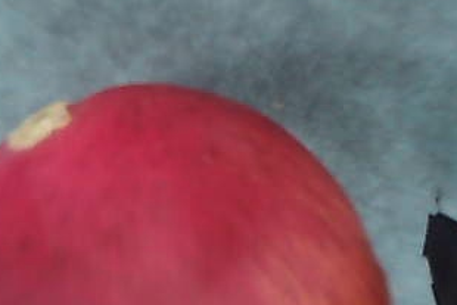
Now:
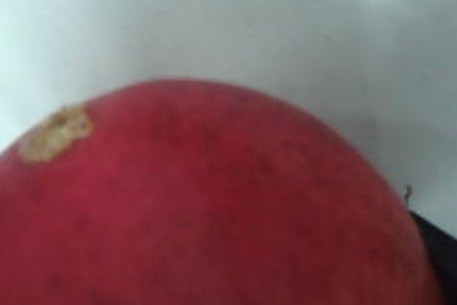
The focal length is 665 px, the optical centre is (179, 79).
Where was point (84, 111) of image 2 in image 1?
moved
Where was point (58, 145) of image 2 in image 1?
moved
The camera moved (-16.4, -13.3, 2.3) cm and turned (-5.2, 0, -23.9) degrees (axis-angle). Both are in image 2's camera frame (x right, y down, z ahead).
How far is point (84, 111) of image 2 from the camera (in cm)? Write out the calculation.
Match in image 1: it moved, so can't triangulate
Depth by eye: about 9.0 cm
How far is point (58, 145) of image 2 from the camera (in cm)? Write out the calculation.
Match in image 1: it moved, so can't triangulate
Depth by eye: about 8.4 cm
